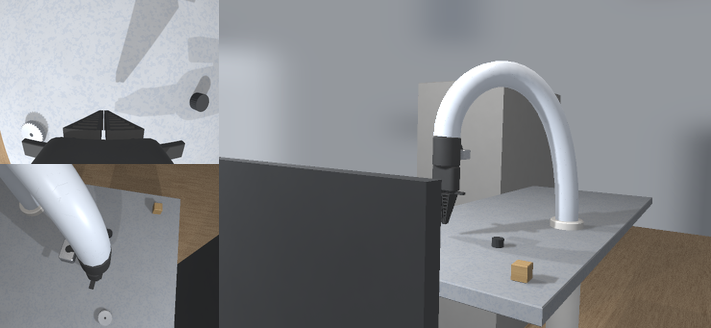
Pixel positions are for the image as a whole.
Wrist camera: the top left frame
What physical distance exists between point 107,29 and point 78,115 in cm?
12.7

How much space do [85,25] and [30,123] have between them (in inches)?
6.61

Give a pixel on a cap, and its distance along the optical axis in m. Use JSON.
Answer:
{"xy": [199, 101], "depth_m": 0.170}

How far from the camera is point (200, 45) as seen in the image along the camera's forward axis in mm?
181

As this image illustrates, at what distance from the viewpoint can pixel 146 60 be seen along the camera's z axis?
0.182m

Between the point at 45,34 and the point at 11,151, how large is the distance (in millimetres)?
231

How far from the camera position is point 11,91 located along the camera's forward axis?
18.2 cm

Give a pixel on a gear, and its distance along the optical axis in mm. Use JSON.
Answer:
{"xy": [33, 131], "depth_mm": 176}

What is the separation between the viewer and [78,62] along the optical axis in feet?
0.590

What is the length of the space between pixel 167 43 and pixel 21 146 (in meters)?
0.299

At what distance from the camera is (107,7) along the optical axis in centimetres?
17.3

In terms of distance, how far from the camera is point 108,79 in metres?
0.183

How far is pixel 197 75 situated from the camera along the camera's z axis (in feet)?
0.609

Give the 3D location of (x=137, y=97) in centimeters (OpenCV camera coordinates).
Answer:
(3.9, 2.2, 18.6)

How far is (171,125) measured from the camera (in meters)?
0.192

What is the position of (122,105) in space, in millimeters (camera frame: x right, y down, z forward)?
(18, 33, 187)
